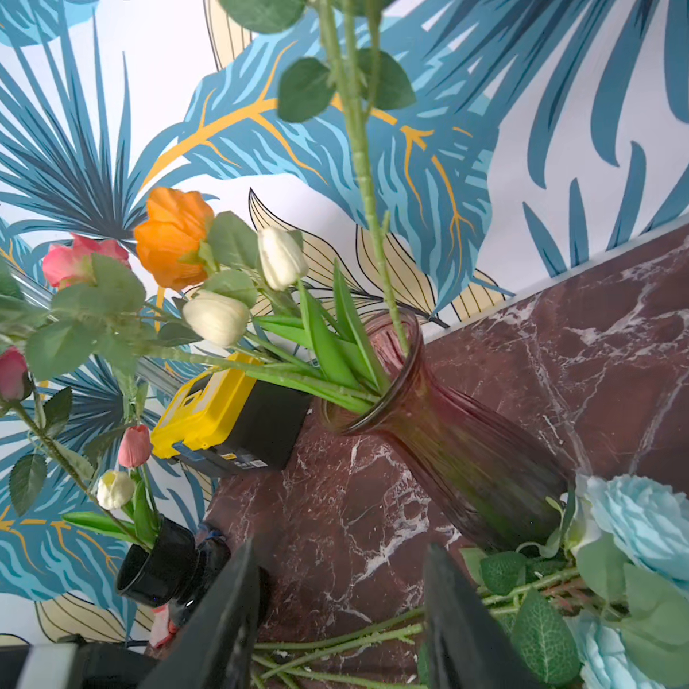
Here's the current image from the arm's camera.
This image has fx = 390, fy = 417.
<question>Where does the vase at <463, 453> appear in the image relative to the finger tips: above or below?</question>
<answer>above</answer>
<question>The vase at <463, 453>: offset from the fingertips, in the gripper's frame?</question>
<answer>right: 89mm / down: 104mm / forward: 152mm</answer>
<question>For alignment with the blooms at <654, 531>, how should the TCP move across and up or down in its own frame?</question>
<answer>right: 168mm / down: 90mm</answer>
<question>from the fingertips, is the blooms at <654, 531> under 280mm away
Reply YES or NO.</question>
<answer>YES</answer>
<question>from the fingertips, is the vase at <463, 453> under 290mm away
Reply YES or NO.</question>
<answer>YES</answer>
